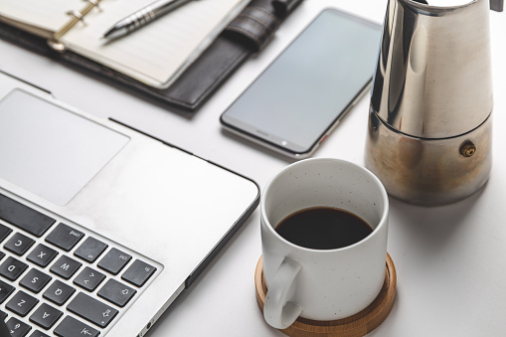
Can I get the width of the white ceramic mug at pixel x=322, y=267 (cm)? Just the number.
7.8
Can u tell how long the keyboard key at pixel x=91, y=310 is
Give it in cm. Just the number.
2.9
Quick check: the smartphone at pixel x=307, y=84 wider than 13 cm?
no
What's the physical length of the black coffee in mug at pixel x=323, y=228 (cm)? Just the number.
6.2
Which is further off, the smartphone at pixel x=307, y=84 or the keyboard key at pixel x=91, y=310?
smartphone
